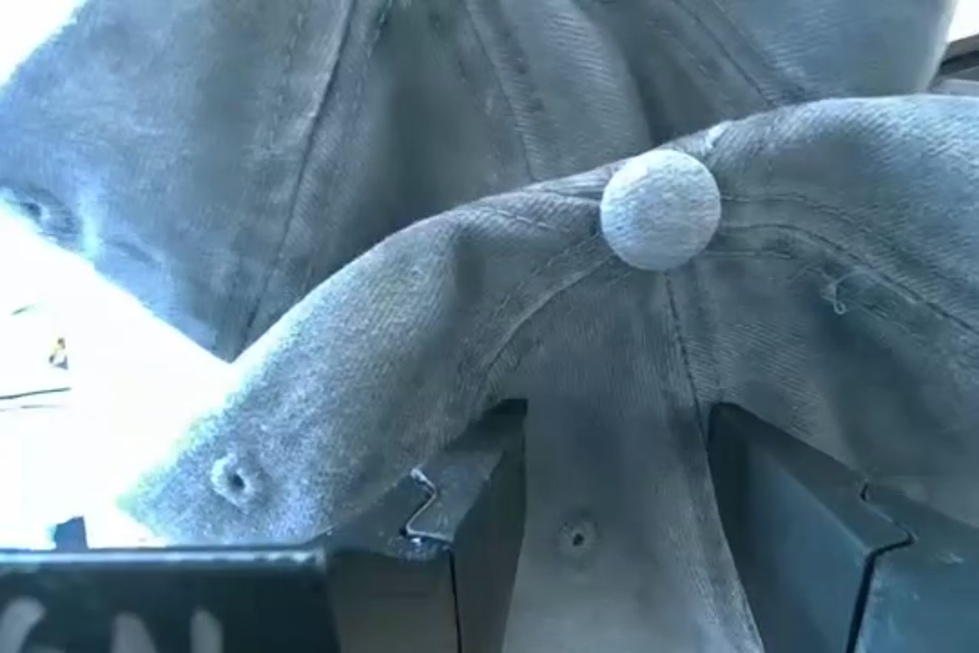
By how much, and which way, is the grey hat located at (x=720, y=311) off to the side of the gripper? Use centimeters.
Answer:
Around 1.4 cm right.
